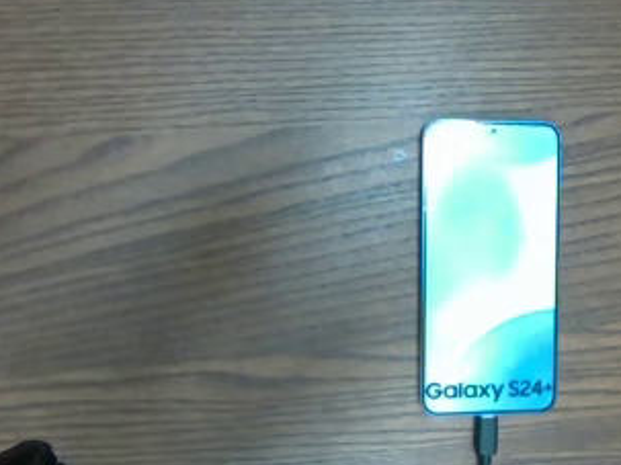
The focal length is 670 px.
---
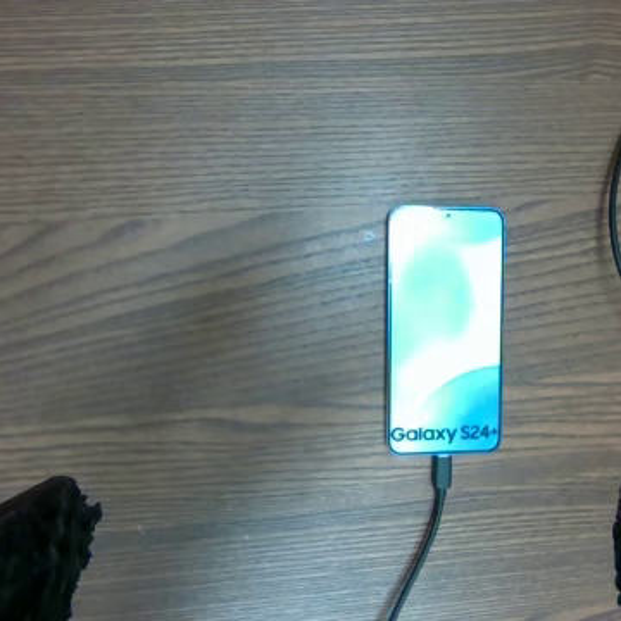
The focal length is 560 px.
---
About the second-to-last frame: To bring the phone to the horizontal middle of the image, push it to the left.
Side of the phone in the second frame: right.
